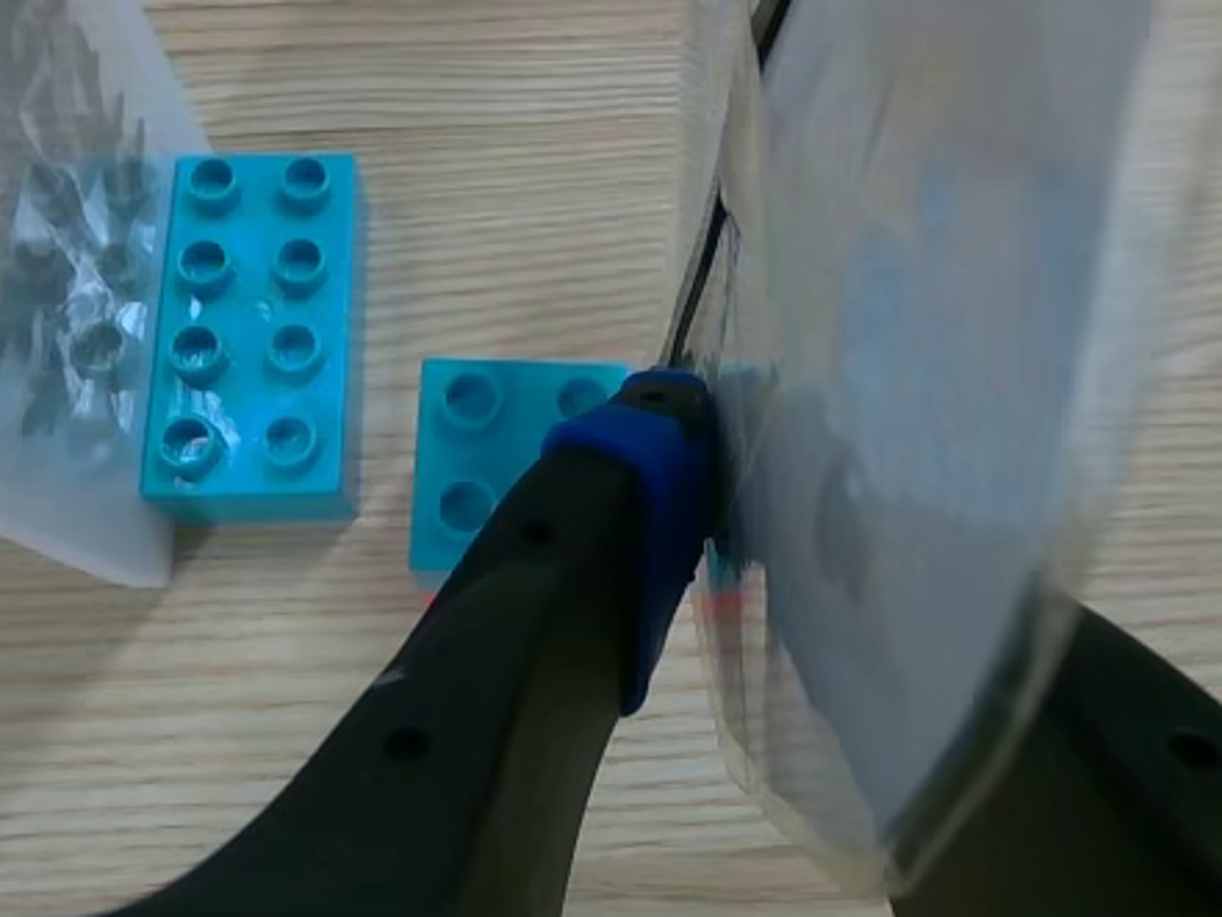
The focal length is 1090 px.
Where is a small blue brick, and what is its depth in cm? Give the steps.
Position in the image: (250, 439)
Endpoints: (157, 338), (354, 340)
Apparent span = √((354 - 157)² + (340 - 338)²) = 197 px
True span ≈ 3.2 cm
Depth = focal length · true span / apparent span = 1090 · 3.2 / 197 = 17.7 cm
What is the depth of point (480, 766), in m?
0.078
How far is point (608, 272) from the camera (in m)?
0.212
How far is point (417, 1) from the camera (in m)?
0.235
